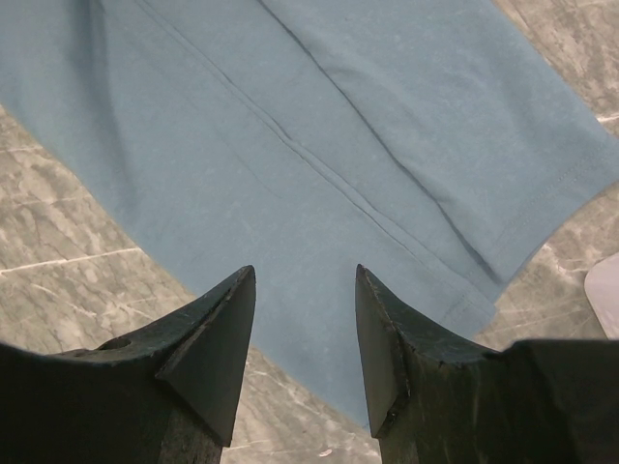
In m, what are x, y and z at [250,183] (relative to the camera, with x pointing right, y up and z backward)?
(-0.043, 0.030, -0.248)

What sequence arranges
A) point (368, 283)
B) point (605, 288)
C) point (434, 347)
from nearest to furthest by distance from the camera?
point (434, 347) → point (368, 283) → point (605, 288)

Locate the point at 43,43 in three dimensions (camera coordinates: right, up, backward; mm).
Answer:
(-176, 120, -242)

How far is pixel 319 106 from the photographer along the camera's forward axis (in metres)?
0.248

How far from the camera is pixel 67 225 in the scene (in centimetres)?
24.8

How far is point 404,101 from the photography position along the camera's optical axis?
24.9 centimetres

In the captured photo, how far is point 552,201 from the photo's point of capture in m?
0.255

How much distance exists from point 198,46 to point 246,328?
0.197m

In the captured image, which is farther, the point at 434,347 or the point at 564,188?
the point at 564,188

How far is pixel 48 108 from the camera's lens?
9.60 inches

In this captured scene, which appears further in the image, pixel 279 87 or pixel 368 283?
pixel 279 87

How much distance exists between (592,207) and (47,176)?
36.5 centimetres

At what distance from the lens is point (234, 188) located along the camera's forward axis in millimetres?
248

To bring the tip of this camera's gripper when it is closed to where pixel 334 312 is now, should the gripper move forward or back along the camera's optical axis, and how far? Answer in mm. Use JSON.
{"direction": "forward", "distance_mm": 105}

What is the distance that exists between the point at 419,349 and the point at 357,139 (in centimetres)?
19.8

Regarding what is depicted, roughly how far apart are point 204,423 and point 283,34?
234mm

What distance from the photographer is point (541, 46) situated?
253 millimetres

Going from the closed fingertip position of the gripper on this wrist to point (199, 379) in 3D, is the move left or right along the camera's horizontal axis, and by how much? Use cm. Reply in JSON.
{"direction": "left", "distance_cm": 2.0}

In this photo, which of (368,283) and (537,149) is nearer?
(368,283)

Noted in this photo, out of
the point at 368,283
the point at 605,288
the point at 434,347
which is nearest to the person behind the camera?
the point at 434,347

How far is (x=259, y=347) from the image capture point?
254 mm

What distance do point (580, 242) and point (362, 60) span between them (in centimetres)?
19.3

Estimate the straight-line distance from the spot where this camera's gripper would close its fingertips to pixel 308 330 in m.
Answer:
0.116

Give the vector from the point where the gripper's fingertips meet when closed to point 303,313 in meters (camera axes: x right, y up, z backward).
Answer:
(-0.004, -0.037, -0.104)

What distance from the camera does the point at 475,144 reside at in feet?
0.829

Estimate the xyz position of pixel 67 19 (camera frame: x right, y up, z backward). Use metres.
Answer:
(-0.160, 0.135, -0.241)

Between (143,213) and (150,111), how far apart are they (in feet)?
0.216
